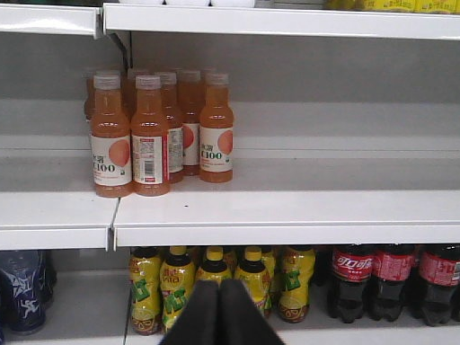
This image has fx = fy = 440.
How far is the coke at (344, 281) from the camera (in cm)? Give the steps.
Actual size ≈ 6.4 cm
Edge pixels: (333, 280), (366, 284)
Size in pixels = √((366 - 333)² + (284 - 280)²) = 33 px
Depth = focal length · actual size / size in pixels = 440 · 6.4 / 33 = 85.3 cm
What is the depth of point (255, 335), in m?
0.087
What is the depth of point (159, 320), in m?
0.883
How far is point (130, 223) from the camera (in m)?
0.666
